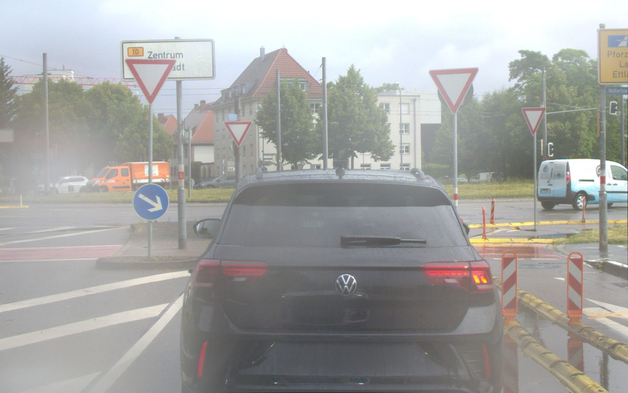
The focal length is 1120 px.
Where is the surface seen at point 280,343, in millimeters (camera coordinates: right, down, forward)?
(-159, 767, 5733)

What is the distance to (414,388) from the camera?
564 centimetres

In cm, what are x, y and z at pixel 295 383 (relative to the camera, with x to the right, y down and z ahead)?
(-8, 95, 565)

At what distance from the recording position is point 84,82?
21966mm

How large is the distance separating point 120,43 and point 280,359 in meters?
17.1

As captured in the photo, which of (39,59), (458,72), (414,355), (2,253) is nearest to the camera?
(414,355)

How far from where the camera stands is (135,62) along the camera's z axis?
59.6 ft

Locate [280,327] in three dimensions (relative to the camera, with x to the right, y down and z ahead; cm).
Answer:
(-16, 68, 570)

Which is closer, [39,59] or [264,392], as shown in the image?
[264,392]

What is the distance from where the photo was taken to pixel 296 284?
5630mm

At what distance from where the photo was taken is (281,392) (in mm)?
5649

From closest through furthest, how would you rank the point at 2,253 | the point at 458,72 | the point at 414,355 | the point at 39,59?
the point at 414,355 < the point at 458,72 < the point at 39,59 < the point at 2,253

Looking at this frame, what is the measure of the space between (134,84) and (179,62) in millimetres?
4395

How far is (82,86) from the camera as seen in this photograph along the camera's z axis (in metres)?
21.9

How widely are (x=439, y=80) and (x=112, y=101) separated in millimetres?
7165

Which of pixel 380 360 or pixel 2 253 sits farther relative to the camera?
pixel 2 253

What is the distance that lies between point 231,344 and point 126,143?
41.7ft

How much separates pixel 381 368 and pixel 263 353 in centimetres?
60

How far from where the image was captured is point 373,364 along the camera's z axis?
560 cm

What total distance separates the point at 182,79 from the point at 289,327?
1693 centimetres

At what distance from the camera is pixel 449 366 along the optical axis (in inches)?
225

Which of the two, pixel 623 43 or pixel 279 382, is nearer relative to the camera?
pixel 279 382

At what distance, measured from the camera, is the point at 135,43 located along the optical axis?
22171 millimetres
